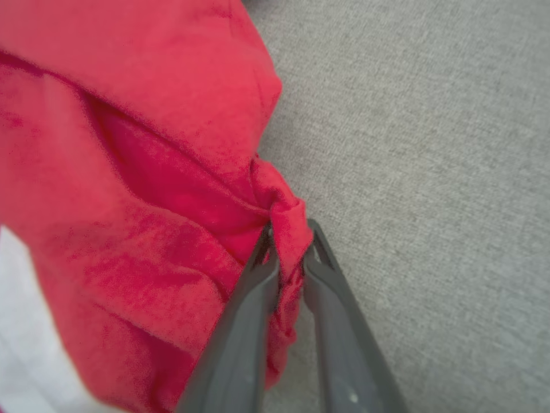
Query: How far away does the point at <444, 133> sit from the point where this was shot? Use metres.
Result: Approximately 0.113 m.
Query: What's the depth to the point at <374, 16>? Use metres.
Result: Approximately 0.140 m.
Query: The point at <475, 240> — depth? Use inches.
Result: Approximately 3.9 in.
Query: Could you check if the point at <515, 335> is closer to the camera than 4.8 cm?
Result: No.
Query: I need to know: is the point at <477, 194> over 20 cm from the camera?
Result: No.
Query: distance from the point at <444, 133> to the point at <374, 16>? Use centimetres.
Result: Approximately 7.4 cm.
